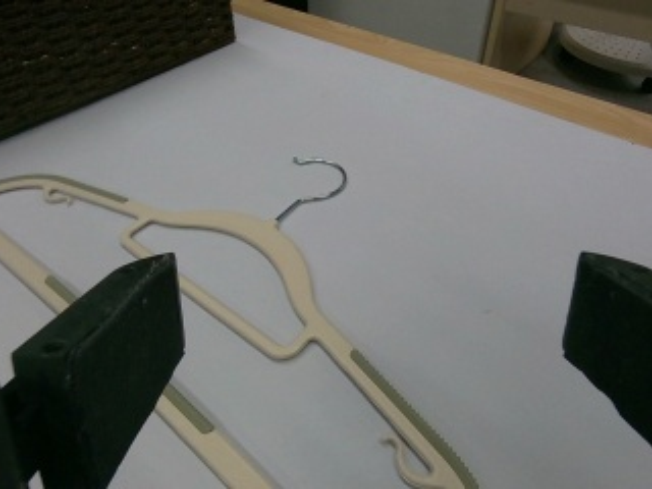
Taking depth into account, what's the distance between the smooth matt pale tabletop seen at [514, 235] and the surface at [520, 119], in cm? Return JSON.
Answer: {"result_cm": 14.5}
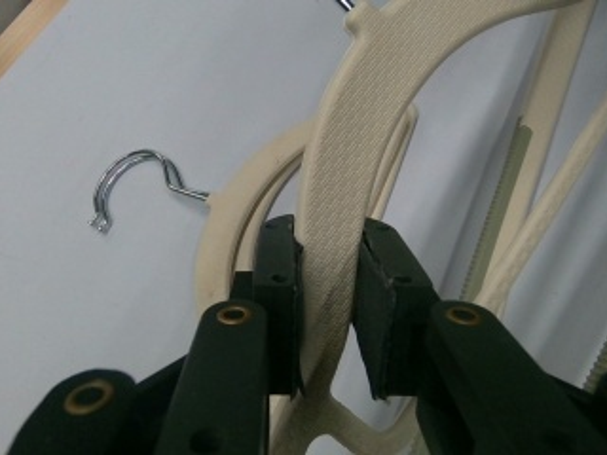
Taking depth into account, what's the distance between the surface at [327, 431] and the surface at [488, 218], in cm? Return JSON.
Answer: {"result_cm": 11.3}
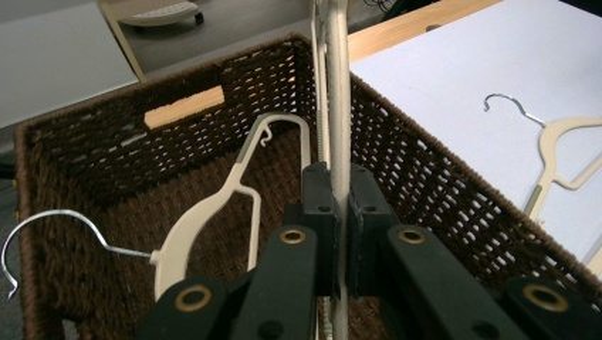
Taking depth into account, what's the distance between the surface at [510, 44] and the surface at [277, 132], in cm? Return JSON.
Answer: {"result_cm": 43.7}
